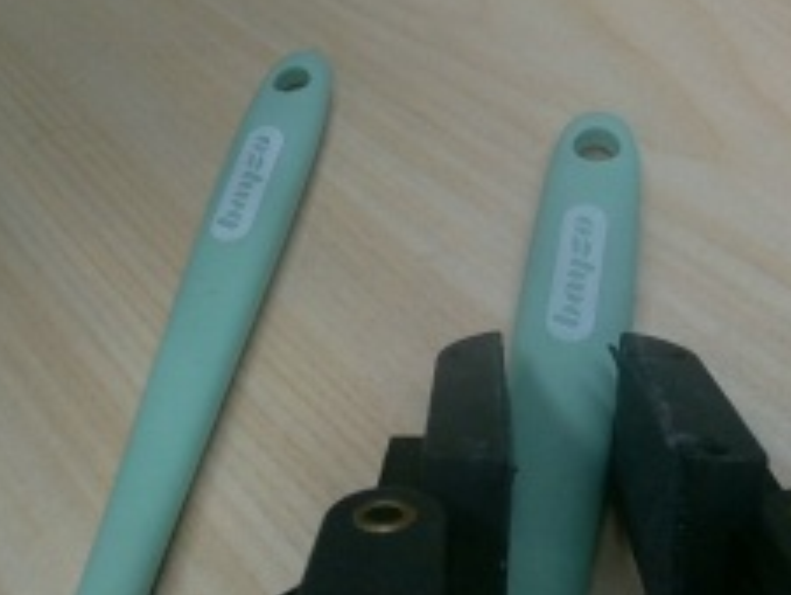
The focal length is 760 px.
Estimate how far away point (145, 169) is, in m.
0.14
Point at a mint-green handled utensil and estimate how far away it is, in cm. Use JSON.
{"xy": [278, 141], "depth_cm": 13.3}
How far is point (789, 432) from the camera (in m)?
0.11
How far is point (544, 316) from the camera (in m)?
0.11
